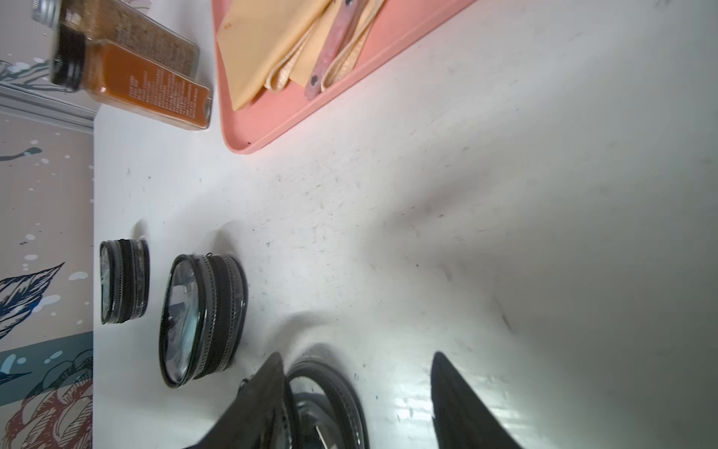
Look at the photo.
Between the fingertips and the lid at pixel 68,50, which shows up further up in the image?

In the image, the lid at pixel 68,50 appears further up.

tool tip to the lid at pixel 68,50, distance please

About 28.6 cm from the lid at pixel 68,50.

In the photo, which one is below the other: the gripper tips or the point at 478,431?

In the photo, the point at 478,431 is below the gripper tips.

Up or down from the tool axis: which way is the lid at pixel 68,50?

It's up in the gripper's frame.

